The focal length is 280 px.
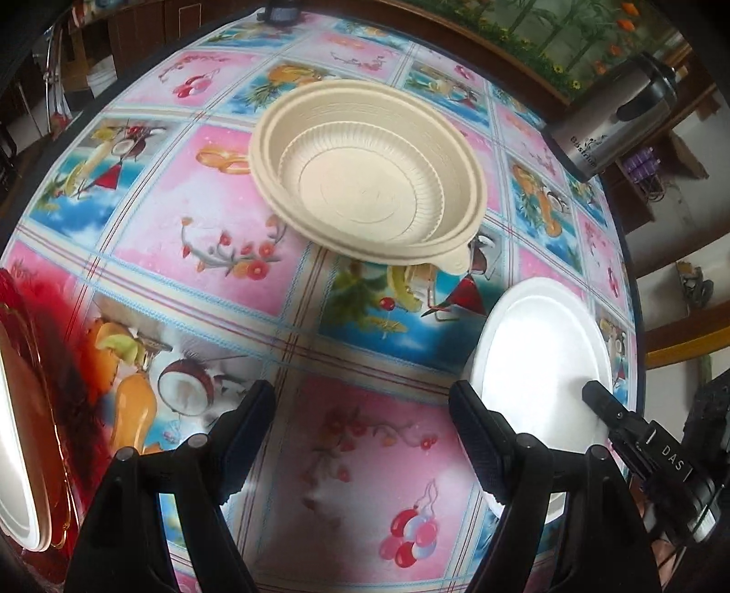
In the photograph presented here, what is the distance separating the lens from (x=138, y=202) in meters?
0.135

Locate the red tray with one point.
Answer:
(49, 392)

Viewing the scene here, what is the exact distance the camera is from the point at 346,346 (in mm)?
153

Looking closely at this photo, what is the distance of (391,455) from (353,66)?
382mm

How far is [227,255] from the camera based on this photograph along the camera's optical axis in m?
0.147

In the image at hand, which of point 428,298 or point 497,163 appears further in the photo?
point 497,163

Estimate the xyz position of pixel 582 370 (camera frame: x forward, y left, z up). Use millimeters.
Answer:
(162, -168, -47)

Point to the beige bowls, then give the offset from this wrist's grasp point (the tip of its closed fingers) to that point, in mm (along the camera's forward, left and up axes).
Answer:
[367,171], offset (58, -4, 135)

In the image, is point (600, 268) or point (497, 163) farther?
point (600, 268)

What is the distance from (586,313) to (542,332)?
1.56 inches

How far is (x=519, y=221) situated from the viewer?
9.20 inches

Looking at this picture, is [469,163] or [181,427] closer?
[181,427]

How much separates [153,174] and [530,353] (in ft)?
0.971

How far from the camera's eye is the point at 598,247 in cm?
29.6

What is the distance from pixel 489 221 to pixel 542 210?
110 millimetres

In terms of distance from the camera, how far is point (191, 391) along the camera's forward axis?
12.1 cm

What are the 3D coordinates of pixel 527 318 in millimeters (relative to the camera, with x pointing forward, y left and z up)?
(160, -107, -6)

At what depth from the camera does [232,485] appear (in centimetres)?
6.5

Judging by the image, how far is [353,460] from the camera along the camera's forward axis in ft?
0.446
